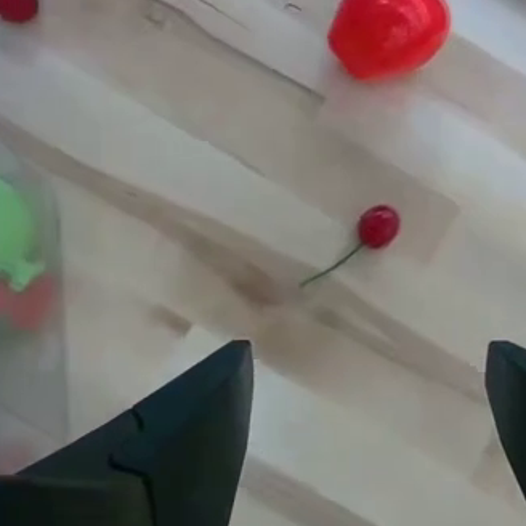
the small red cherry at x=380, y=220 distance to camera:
27.5 centimeters.
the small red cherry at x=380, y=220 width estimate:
2.1 centimeters.
